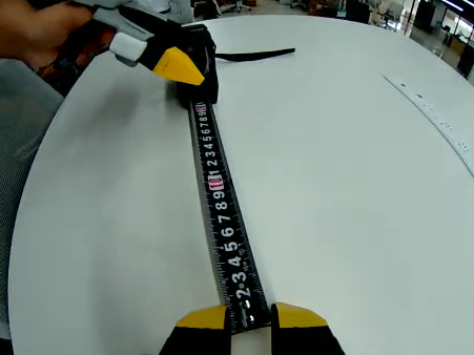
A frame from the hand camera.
Q1. how wide would u say the tape measure is
A: 49 mm
B: 24 mm
A1. B

Q2. What is the depth value of the tape measure?
A: 57 mm
B: 122 mm
A2. B

